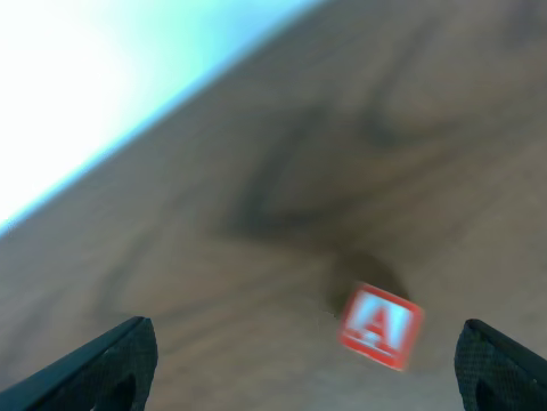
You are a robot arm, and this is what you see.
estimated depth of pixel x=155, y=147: 26 centimetres.
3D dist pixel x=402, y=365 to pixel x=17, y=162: 27 centimetres.
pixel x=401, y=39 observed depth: 23 centimetres.
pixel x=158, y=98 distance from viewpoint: 27 centimetres.
